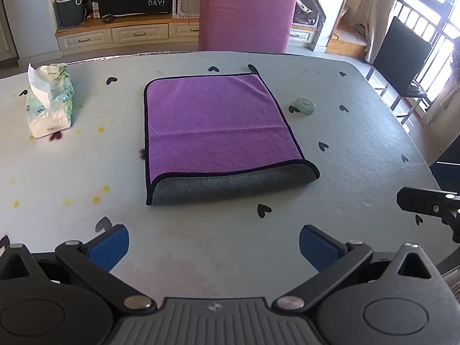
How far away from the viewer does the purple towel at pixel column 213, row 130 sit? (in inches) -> Around 19.5 inches.
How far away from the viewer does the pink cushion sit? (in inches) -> Around 66.0 inches.
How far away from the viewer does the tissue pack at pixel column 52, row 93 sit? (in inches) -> Around 17.3 inches.
